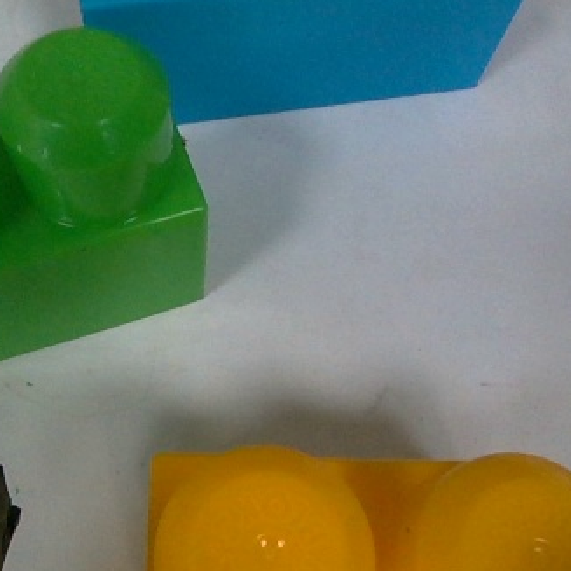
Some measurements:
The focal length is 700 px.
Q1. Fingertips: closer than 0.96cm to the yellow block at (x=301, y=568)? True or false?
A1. false

